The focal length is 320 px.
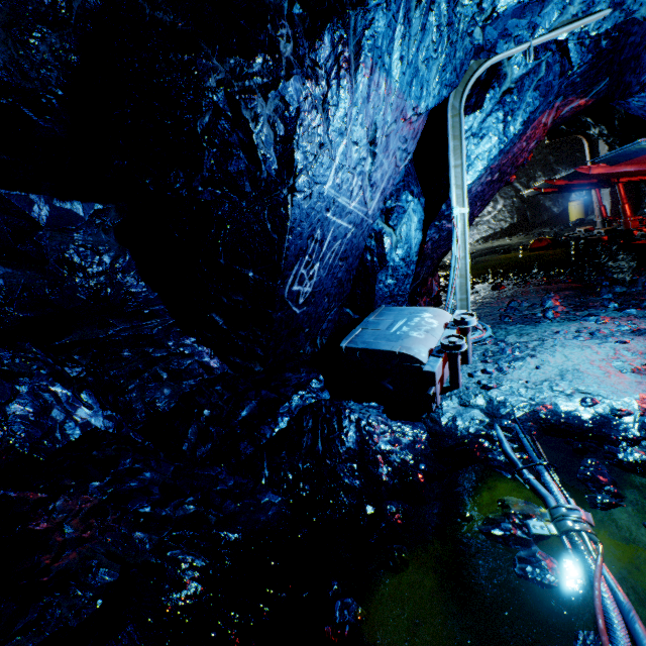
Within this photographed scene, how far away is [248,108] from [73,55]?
0.94m

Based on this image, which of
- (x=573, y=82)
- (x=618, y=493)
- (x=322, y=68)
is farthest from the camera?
(x=573, y=82)

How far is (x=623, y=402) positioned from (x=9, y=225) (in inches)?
196

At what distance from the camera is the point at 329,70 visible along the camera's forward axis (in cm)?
252

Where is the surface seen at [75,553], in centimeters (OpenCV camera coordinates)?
(-135, 126, 176)

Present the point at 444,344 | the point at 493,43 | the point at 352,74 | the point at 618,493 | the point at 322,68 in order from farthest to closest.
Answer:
the point at 493,43 → the point at 444,344 → the point at 352,74 → the point at 322,68 → the point at 618,493

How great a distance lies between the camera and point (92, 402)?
2508mm

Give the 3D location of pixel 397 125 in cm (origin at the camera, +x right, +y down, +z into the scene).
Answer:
(85, -225, 368)

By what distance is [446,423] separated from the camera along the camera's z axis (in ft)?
10.6

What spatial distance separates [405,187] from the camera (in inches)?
177

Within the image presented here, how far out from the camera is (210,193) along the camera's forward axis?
8.23 ft

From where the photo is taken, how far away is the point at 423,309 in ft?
14.9

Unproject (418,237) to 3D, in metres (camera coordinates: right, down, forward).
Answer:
(1.42, -1.27, 4.81)

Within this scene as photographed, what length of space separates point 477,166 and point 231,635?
220 inches

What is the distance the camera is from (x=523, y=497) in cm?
233

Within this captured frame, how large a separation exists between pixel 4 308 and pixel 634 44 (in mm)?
6824

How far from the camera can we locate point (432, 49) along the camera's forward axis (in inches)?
130

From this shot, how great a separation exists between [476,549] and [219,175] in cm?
311

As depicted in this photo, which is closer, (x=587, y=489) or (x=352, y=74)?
(x=587, y=489)

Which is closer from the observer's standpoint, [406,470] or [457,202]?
[406,470]

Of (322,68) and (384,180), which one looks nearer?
(322,68)

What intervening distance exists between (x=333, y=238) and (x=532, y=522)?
309 centimetres

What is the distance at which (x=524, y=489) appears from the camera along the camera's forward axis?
2.39 metres
